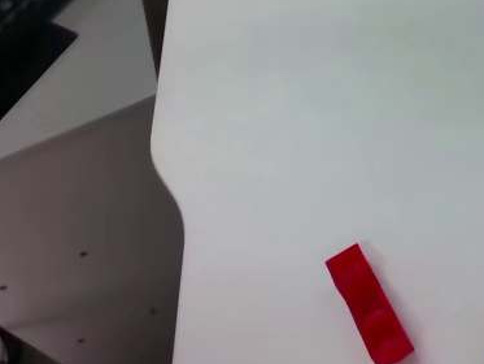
Tell me which way the dark red block at 387,343 should move sideways to be centred in the frame.
=> left
With fingers that open to 3 centimetres, is the dark red block at 387,343 too wide for the gripper to close around it? Reply YES or NO.
=> NO
